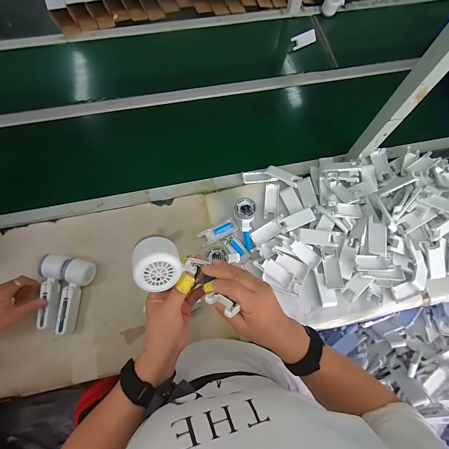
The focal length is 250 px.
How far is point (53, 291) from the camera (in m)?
0.581
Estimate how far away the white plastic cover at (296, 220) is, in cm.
68.6
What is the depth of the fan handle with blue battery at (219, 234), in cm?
68.6
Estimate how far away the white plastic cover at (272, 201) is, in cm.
72.2
